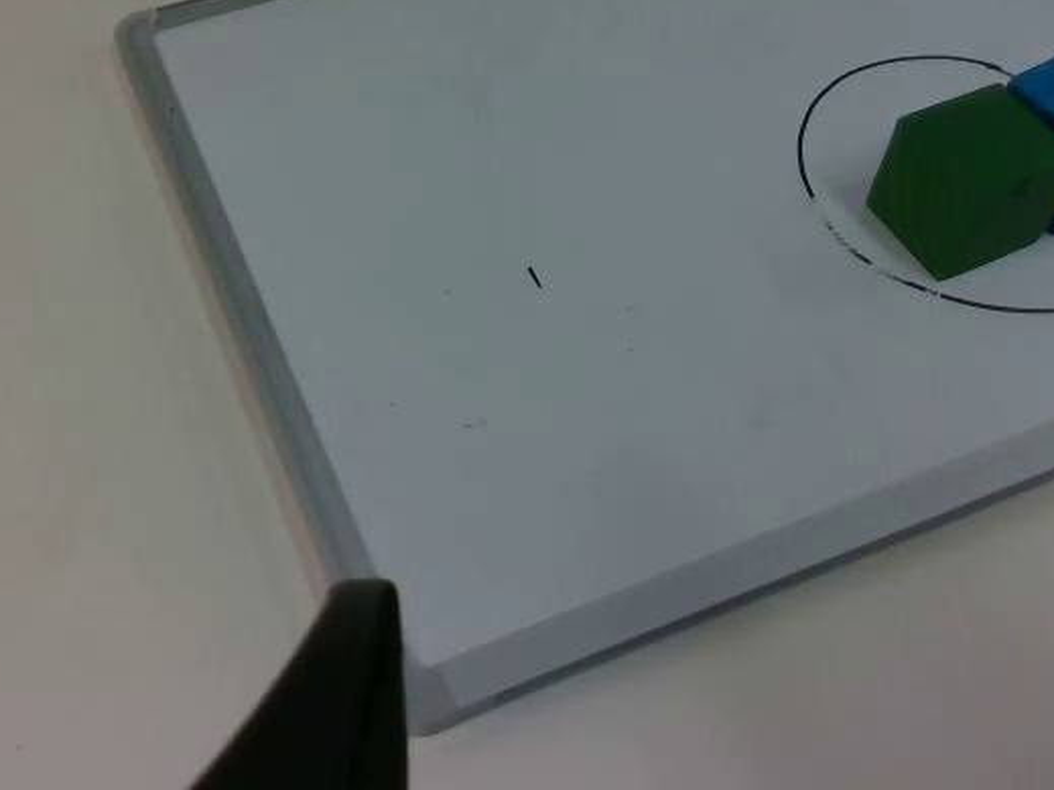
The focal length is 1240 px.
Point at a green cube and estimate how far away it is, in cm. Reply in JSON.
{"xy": [967, 181], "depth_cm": 47.2}
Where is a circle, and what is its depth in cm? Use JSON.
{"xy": [829, 222], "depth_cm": 52.2}
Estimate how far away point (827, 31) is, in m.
0.603
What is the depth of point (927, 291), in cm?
49.7
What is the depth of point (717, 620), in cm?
41.0
